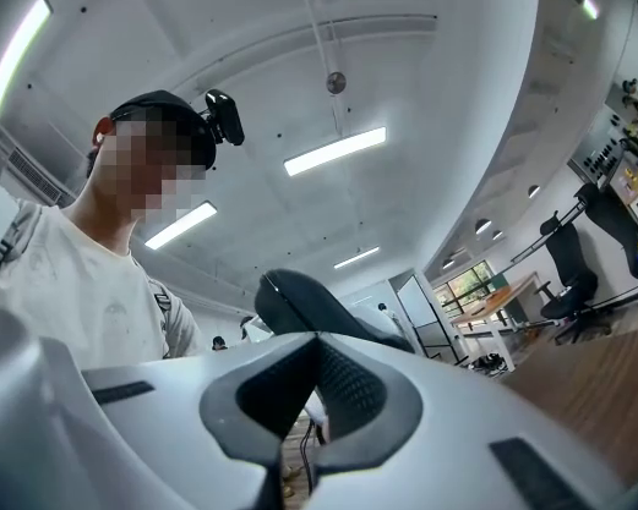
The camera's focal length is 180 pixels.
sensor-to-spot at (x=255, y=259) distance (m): 4.7
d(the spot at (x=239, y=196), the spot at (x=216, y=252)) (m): 1.8
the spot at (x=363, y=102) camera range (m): 2.0
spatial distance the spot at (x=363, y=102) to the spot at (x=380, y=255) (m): 4.4
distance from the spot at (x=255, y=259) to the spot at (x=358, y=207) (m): 2.9
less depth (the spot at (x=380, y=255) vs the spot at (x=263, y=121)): spot at (x=263, y=121)
